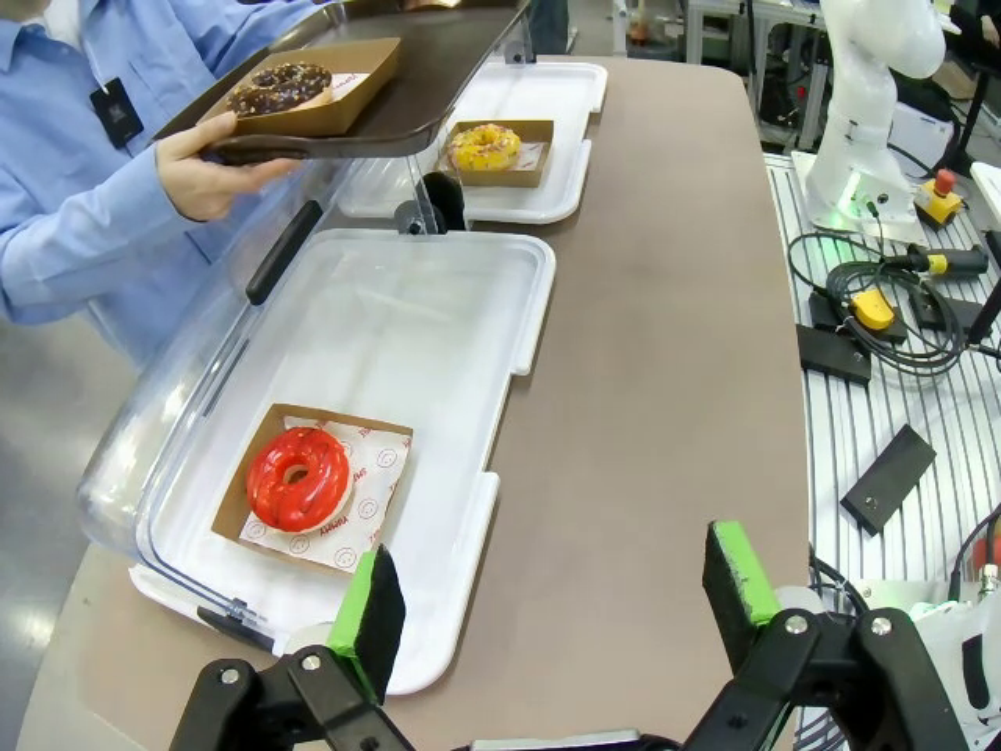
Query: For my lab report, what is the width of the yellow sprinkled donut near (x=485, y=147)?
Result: 0.092 m
